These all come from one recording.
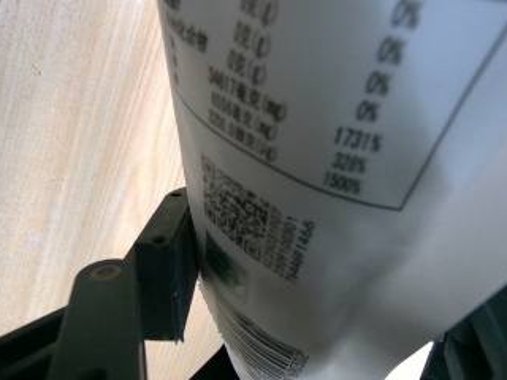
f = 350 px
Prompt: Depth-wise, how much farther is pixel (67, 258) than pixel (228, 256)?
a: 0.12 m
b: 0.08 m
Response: a

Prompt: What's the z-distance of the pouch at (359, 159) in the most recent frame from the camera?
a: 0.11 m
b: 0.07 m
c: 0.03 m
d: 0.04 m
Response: d

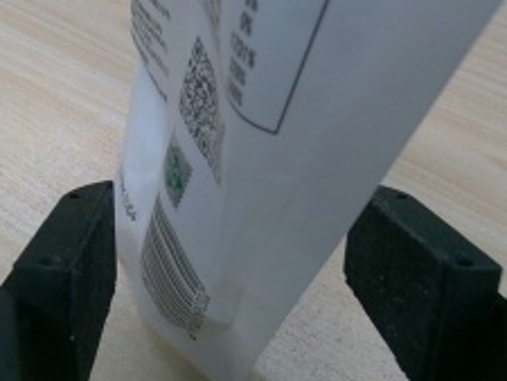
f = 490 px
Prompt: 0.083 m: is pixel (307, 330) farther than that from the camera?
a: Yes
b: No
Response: a

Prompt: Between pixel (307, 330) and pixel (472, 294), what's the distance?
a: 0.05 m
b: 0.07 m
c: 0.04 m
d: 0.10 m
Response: b

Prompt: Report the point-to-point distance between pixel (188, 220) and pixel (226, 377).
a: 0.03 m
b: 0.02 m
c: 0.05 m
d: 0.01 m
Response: c

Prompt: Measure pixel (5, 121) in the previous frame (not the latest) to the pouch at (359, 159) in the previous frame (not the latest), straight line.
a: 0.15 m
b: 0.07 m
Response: a

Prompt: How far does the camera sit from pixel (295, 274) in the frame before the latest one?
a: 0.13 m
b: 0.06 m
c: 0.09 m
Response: b

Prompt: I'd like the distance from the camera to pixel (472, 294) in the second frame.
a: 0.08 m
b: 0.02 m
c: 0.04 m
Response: a

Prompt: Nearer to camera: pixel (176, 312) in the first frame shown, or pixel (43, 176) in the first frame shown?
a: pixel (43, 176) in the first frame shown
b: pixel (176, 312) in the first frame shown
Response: b

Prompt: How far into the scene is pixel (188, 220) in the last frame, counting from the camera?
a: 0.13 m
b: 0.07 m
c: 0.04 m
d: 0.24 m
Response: b

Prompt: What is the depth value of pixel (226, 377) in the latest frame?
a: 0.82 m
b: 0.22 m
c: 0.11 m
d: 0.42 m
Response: c

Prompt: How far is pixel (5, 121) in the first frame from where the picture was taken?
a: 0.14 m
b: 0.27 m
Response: a

